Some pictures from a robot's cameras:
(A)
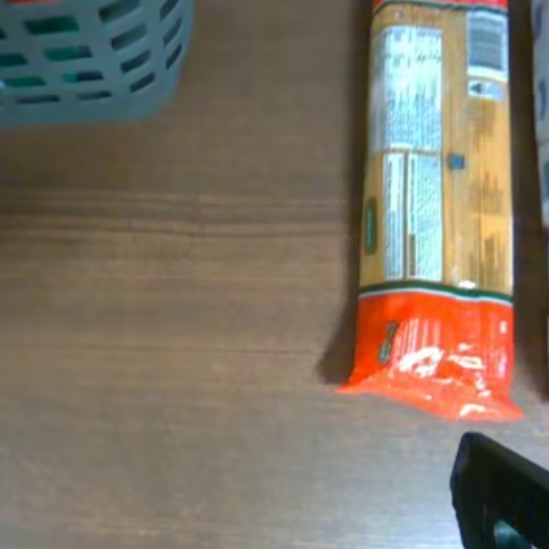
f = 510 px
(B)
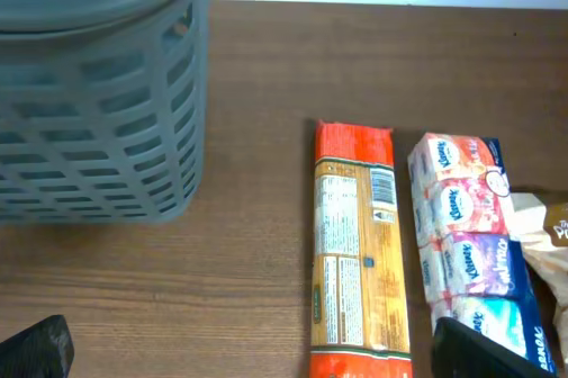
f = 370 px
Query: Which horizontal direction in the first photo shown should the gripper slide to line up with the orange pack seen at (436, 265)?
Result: right
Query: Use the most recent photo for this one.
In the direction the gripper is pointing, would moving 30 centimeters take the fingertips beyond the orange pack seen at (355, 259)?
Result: yes
